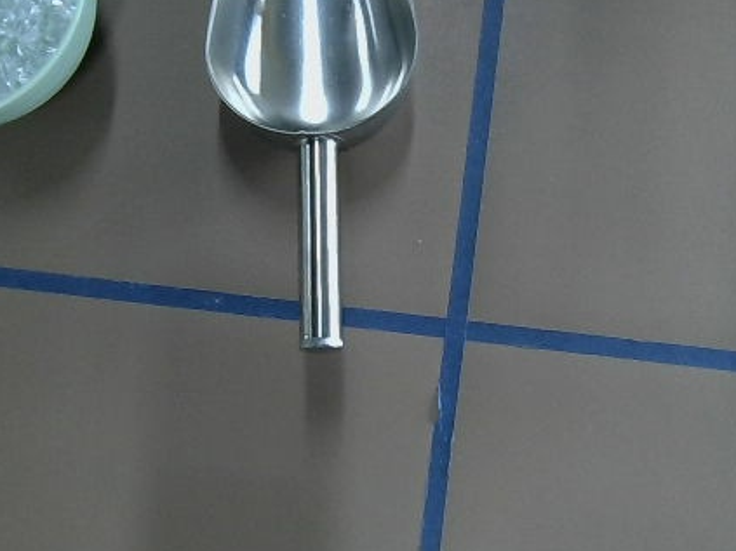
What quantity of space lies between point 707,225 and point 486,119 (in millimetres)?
121

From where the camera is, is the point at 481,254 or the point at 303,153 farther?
the point at 481,254

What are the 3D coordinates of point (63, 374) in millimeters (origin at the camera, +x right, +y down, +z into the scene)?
(-148, 49, 401)

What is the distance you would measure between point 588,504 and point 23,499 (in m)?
0.272

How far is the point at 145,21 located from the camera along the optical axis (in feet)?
1.378

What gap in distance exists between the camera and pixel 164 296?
0.402 meters

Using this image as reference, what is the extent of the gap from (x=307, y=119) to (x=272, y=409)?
0.140 m

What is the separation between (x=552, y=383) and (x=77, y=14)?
273 mm

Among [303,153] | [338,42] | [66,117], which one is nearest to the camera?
[303,153]

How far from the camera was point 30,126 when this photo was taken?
417mm

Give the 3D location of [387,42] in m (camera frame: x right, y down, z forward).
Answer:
(0.009, -0.110, 0.384)

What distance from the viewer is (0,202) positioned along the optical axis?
16.27 inches

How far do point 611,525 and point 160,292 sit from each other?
24.6 centimetres

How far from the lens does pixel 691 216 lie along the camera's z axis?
0.392 m

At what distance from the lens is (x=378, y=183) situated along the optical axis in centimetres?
40.3

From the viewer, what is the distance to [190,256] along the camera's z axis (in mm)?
404

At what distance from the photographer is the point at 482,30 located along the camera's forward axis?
16.13 inches

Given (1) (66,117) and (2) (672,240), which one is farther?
(1) (66,117)

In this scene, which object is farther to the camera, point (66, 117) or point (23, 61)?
point (66, 117)

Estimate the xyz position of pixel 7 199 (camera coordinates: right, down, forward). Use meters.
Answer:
(-0.179, -0.038, 0.413)

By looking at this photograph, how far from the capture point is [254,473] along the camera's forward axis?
15.31 inches

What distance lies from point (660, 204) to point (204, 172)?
227 millimetres

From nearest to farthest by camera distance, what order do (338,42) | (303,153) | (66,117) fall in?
(303,153) < (338,42) < (66,117)
